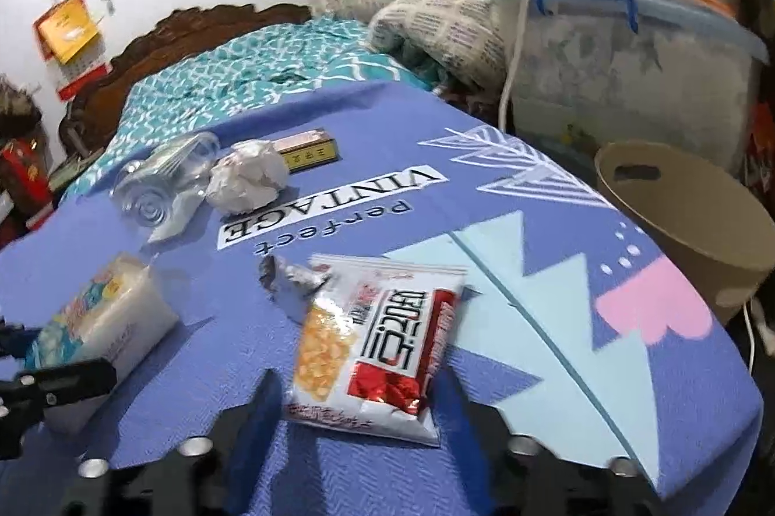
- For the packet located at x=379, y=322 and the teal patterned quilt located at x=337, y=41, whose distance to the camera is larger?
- The teal patterned quilt
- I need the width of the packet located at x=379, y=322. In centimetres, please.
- 5.2cm
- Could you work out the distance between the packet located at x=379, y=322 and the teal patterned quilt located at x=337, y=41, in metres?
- 1.885m
